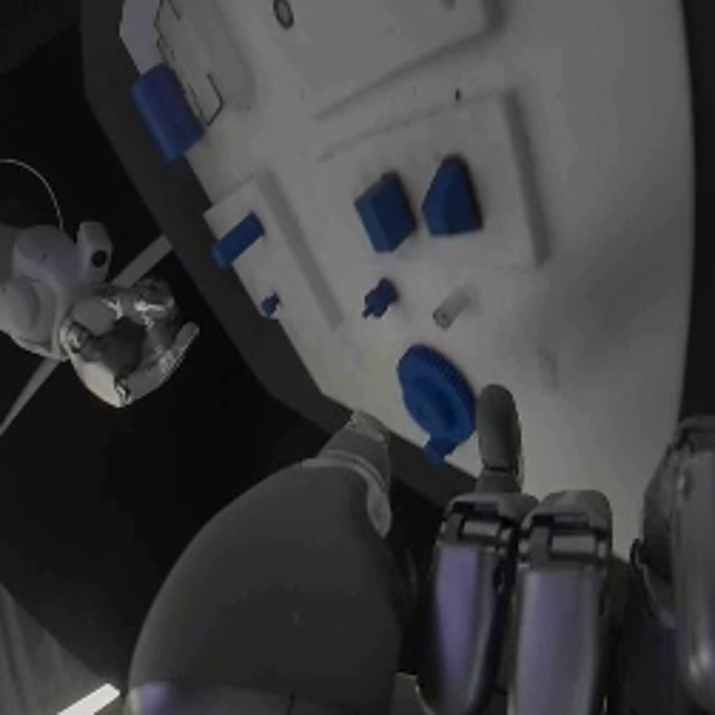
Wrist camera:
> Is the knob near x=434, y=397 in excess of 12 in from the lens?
no
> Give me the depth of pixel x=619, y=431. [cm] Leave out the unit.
14.6
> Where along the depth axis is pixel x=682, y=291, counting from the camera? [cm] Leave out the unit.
9.6
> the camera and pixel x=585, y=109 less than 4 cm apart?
no
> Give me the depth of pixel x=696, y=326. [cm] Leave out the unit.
10.2
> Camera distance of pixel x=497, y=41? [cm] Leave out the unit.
10.3
